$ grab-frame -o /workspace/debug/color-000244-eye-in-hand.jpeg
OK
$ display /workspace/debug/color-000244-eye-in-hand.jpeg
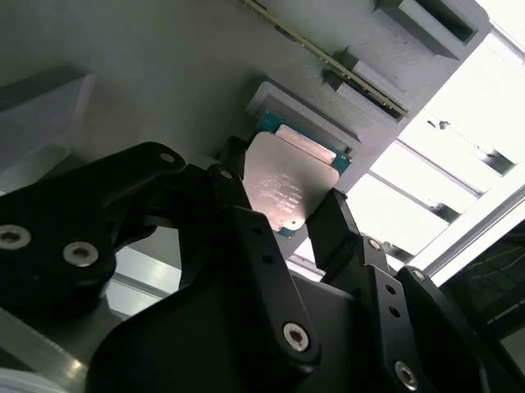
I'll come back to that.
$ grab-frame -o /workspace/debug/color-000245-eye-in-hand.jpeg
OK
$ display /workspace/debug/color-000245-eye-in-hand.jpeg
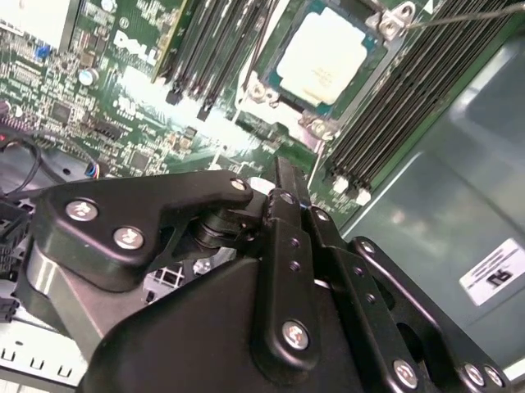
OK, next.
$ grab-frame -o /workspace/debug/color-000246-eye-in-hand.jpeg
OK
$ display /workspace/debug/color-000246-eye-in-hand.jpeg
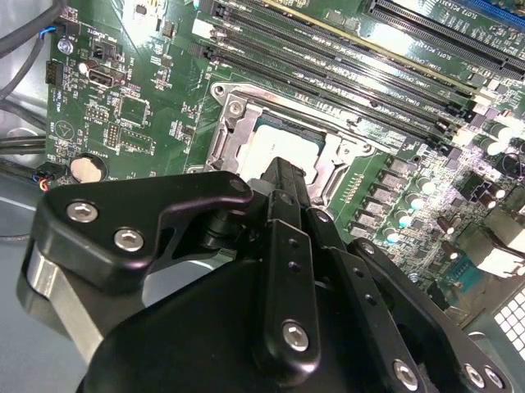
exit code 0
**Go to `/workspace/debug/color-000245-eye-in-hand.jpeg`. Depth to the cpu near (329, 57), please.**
Approximately 19.2 cm.

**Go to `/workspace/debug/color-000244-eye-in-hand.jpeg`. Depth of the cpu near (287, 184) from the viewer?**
It's 14.4 cm away.

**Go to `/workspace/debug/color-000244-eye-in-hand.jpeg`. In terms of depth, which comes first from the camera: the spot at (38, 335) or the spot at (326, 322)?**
The spot at (38, 335).

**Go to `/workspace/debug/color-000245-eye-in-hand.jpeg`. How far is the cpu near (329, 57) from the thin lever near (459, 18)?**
It comes to 6.7 cm.

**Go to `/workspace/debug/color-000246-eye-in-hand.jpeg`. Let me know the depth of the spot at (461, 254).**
About 23.4 cm from the camera.

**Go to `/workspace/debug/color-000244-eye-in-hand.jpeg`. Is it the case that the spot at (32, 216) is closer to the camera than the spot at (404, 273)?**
Yes.

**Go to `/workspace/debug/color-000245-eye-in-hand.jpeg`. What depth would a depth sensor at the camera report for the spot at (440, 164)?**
Maybe 20.2 cm.

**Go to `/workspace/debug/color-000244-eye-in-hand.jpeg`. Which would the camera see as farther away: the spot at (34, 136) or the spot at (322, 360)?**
The spot at (34, 136) is deeper.

